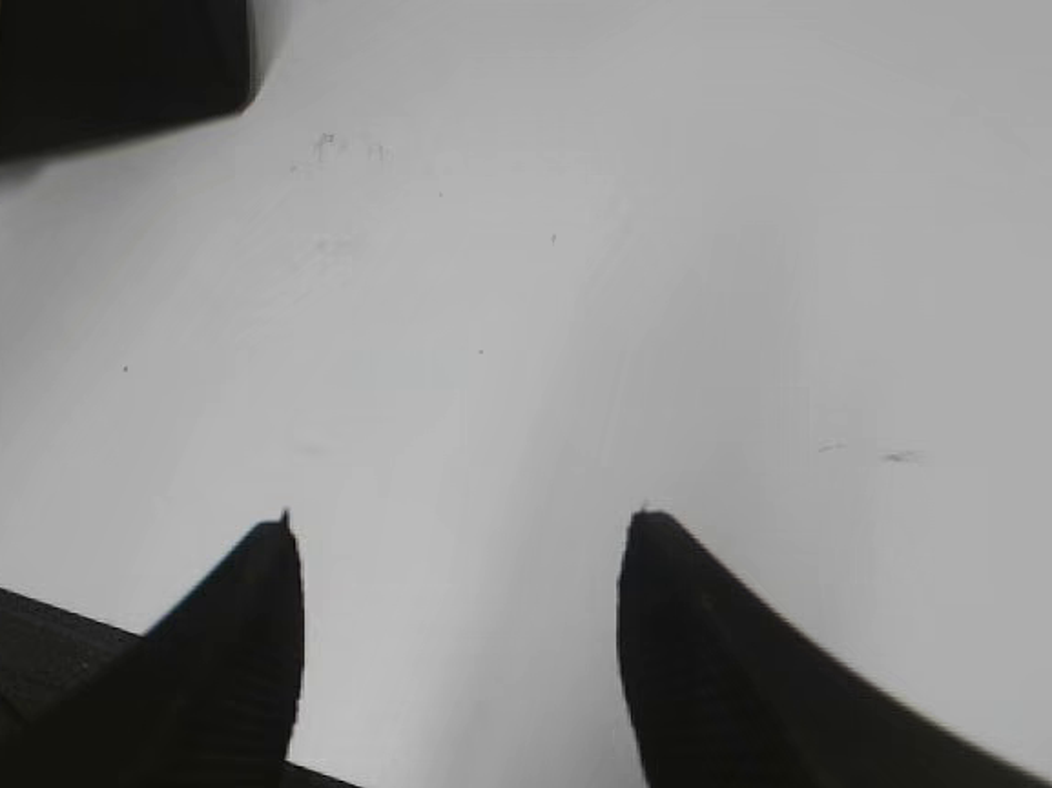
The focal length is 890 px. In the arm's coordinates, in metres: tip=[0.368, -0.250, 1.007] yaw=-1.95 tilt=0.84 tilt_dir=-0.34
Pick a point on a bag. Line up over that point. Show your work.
Bag: pixel (68, 72)
Where the gripper would land: (478, 720)
Error right in the image ≈ -0.172 m
Error up in the image ≈ 0.265 m
Image right, in the arm's axes = (cos(yaw), sin(yaw)) = (cos(-1.95), sin(-1.95)) = (-0.370, -0.929)
Image up, in the arm's axes = (-sin(yaw), cos(yaw)) = (0.929, -0.370)
Move = error right * image right + error up * image up = -0.172 * (-0.370, -0.929) + 0.265 * (0.929, -0.370) = (0.310, 0.062) m
New position = tip + move = (0.368, -0.250) + (0.310, 0.062) = (0.678, -0.188) m
Distance to move = sqrt(0.310^2 + 0.062^2) = 0.316 m
Lined up before moving (within 0.02 m)? 0.316 >= 0.02, so no
